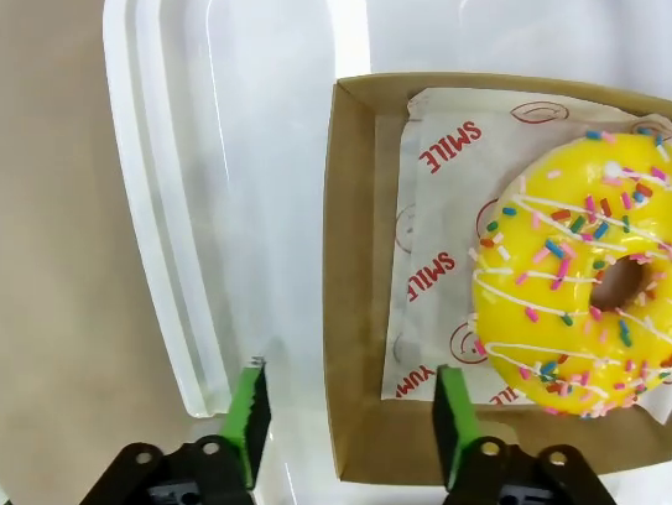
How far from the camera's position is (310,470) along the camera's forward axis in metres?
0.19

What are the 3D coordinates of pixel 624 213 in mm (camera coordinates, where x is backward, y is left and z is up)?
(-101, -76, 11)

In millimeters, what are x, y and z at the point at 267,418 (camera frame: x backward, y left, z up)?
(-136, 22, -54)

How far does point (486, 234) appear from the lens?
12.0cm

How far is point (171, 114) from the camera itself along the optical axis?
0.12 metres

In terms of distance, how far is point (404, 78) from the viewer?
0.337 ft

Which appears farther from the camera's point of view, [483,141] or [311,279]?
[311,279]

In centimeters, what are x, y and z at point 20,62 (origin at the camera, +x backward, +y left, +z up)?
(-14.4, 13.3, 8.2)

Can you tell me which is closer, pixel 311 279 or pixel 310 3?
pixel 310 3

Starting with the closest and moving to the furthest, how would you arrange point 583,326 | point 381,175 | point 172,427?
point 583,326
point 381,175
point 172,427

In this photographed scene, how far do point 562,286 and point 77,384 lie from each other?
8.65 inches

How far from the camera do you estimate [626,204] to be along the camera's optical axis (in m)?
0.10

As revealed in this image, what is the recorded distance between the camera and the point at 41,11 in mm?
136

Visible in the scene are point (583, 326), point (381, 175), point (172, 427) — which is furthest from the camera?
point (172, 427)

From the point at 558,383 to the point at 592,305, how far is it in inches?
1.15

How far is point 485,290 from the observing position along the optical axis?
12.0cm

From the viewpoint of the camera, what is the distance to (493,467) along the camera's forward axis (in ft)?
0.31

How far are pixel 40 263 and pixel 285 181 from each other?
0.414 feet

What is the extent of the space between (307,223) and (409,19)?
7.3cm

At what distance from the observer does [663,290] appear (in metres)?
0.11

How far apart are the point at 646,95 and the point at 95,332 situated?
227 mm

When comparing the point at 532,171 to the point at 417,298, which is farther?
the point at 417,298

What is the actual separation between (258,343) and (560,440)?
124 millimetres
